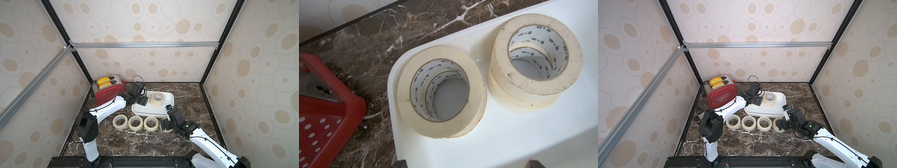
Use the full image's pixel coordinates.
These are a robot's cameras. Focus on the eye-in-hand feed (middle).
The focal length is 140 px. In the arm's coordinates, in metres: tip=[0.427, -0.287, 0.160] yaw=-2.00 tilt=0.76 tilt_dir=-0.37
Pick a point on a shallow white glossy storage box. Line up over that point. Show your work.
Shallow white glossy storage box: pixel (549, 136)
Spot straight below the gripper: (471, 146)
Gap right in the image ≈ 0.129 m
Gap up in the image ≈ 0.015 m
Image right, in the arm's axes = (cos(yaw), sin(yaw)) = (cos(-2.00), sin(-2.00)) = (-0.416, -0.909)
Image up, in the arm's axes = (-sin(yaw), cos(yaw)) = (0.909, -0.416)
Move = gap right × image right + gap up × image up = 0.129 × (-0.416, -0.909) + 0.015 × (0.909, -0.416) = (-0.040, -0.124) m
New position = tip + move = (0.427, -0.287) + (-0.040, -0.124) = (0.387, -0.411) m
Length of the move = √((-0.040)² + (-0.124)²) = 0.130 m
Lined up to begin with (within 0.02 m)? 0.130 ≥ 0.02, so no
